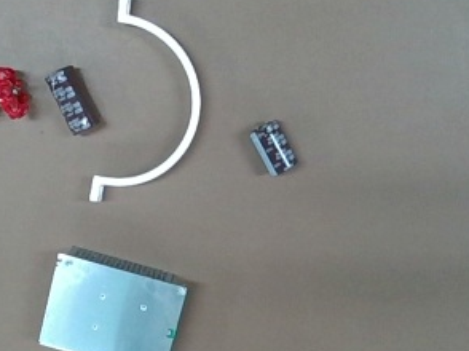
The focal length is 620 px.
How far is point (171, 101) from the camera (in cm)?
60.9
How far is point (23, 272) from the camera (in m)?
0.651
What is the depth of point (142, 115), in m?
0.613
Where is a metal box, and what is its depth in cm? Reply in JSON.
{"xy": [114, 310], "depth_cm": 61.2}
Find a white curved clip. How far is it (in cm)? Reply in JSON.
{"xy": [99, 182], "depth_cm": 60.4}
